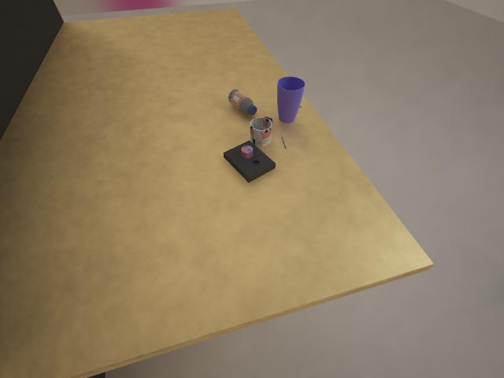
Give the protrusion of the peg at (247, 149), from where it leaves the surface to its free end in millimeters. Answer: 19
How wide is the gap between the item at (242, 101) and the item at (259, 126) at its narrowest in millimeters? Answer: 81
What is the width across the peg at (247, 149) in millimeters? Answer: 31
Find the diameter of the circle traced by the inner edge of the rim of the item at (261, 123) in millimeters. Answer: 57
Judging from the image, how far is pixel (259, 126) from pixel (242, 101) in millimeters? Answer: 124
